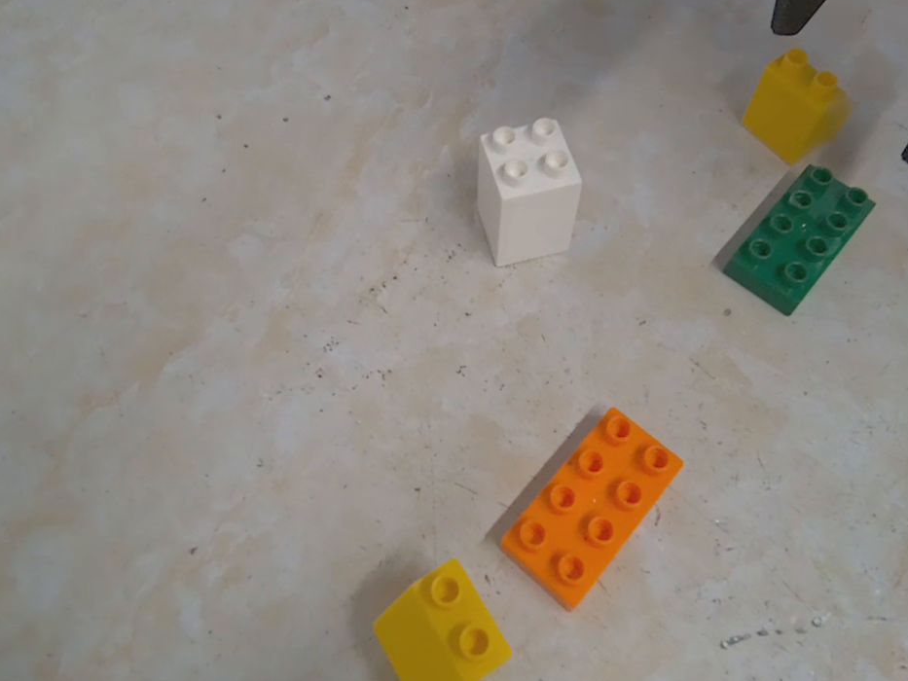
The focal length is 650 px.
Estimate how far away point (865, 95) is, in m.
0.308
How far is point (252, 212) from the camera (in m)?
0.281
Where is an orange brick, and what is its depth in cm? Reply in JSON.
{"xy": [582, 520], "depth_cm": 21.8}
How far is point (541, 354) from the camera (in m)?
0.253
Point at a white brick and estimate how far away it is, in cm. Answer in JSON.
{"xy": [529, 184], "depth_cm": 23.8}
